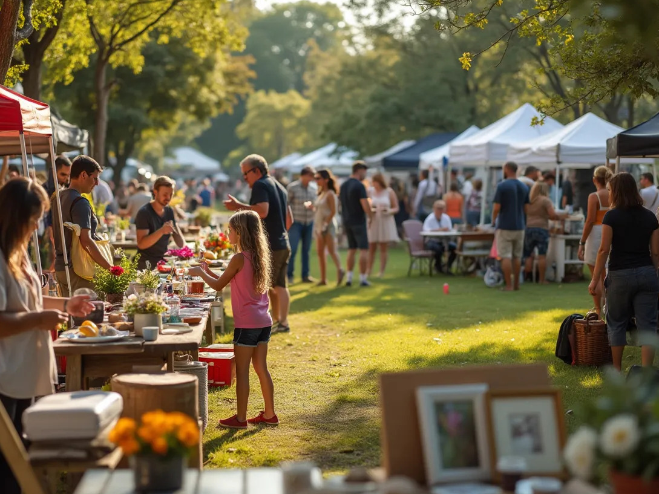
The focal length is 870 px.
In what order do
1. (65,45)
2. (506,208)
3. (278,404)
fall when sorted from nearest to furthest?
(278,404)
(506,208)
(65,45)

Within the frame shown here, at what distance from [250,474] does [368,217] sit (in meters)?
12.0

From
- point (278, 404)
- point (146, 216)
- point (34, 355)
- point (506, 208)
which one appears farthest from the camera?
point (506, 208)

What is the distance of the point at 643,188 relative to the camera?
1262 centimetres

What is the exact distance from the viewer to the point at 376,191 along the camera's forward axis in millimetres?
16391

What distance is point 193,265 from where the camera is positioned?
8.96 m

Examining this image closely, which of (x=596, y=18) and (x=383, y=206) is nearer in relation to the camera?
(x=596, y=18)

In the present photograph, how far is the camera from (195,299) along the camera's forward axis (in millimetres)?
6882

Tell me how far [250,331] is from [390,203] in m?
10.2

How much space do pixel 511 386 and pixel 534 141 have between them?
1480cm

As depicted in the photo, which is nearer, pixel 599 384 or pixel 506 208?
pixel 599 384

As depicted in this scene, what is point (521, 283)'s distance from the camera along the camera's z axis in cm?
1539

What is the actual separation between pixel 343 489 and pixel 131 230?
1157cm

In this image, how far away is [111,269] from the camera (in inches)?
253

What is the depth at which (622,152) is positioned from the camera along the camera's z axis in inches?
346

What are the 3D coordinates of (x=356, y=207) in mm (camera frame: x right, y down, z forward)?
(449, -649, 14423)

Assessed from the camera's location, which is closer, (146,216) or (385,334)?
(146,216)

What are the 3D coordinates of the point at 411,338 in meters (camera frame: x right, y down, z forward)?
(0.94, 1.06, 10.04)

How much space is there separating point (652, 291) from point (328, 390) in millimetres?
2847

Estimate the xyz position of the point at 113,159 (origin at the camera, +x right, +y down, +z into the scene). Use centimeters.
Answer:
(-1328, -540, 5350)

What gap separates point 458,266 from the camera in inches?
703

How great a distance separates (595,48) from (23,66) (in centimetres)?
661

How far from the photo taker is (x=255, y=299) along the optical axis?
6.19m
